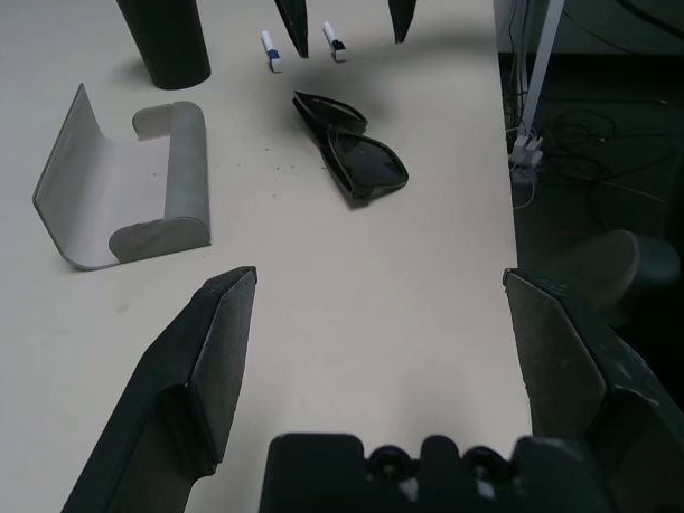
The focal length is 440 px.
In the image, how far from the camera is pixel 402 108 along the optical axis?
0.37 meters

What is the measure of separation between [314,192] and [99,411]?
0.580 ft

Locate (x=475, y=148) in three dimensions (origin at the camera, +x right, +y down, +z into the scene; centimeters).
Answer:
(9.7, -7.9, 31.7)

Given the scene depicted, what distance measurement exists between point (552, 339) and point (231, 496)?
0.14 meters

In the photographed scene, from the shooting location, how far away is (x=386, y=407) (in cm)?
18.7

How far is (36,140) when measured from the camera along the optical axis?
1.232ft

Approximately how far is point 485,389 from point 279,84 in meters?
0.34

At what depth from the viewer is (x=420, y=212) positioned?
27.3 centimetres

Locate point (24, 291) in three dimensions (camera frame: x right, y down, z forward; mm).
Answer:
(-184, 20, 251)

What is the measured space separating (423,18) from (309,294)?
1.421ft

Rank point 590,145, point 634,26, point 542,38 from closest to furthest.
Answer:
point 542,38, point 590,145, point 634,26

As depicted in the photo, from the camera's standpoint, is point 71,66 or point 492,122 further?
point 71,66

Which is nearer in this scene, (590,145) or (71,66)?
(71,66)

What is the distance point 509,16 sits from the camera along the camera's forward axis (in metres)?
1.80

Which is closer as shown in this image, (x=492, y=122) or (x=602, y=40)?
(x=492, y=122)

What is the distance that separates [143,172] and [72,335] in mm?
145

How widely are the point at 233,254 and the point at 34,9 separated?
0.68 metres

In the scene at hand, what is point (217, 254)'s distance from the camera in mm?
262

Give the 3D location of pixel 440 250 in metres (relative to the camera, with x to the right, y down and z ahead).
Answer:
(0.056, -0.003, 0.249)

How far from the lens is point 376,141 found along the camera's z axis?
316 millimetres

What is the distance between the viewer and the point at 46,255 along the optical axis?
271 millimetres

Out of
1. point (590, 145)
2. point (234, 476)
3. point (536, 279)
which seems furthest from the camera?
point (590, 145)

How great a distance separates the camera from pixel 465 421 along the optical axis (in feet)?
0.59
